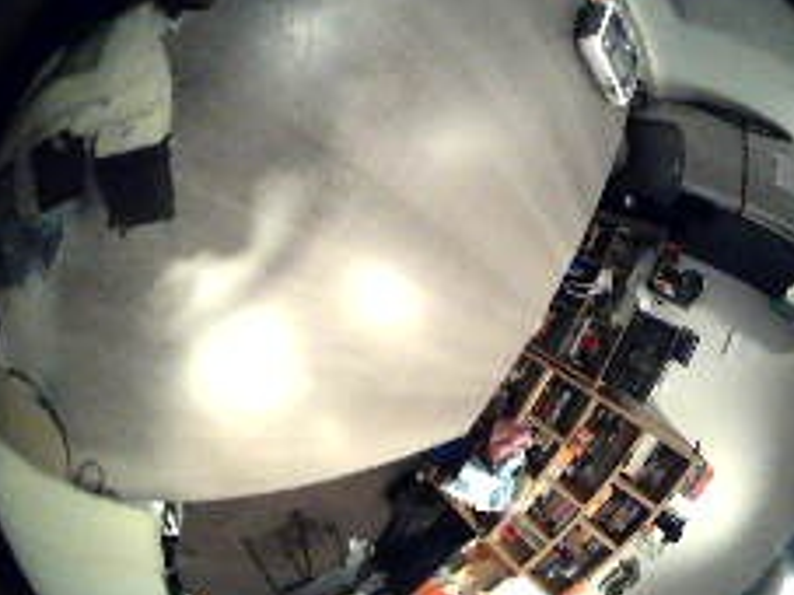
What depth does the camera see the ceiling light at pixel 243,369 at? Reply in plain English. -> The ceiling light at pixel 243,369 lies at roughly 184 millimeters from the camera.
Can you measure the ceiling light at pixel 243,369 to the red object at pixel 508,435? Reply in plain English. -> The ceiling light at pixel 243,369 and the red object at pixel 508,435 are 1352 millimeters apart.
